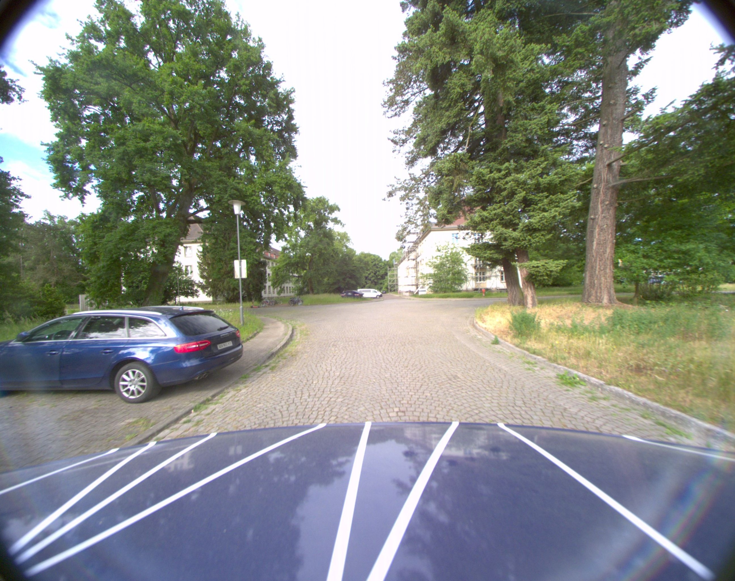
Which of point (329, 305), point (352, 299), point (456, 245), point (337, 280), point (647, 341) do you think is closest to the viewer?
point (647, 341)

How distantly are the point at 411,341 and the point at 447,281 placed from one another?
33.3 meters

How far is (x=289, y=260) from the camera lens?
5218cm

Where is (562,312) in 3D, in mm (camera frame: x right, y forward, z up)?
(7721, 10316, -777)

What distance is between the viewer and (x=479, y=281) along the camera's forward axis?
150ft

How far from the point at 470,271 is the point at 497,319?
3694cm

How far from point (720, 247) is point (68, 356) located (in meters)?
18.2

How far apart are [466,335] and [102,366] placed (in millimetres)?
9388

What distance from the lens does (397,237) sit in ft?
51.4

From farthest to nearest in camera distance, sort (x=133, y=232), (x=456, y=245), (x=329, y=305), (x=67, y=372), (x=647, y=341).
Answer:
(x=456, y=245) → (x=329, y=305) → (x=133, y=232) → (x=647, y=341) → (x=67, y=372)

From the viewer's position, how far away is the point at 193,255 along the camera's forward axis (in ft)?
154

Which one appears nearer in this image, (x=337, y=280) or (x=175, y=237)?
(x=175, y=237)

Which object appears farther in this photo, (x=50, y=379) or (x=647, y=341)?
(x=647, y=341)

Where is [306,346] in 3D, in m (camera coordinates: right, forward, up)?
(-2.03, 8.48, -1.75)

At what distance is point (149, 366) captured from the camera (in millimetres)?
3869

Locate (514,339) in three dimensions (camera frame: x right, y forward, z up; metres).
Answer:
(3.90, 6.90, -1.24)

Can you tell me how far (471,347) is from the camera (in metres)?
7.56

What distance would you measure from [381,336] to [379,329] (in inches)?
61.3

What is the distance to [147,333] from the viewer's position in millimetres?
4162

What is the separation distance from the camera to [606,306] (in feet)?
34.3

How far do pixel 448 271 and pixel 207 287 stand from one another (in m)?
36.5

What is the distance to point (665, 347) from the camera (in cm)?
562

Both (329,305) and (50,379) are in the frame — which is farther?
(329,305)
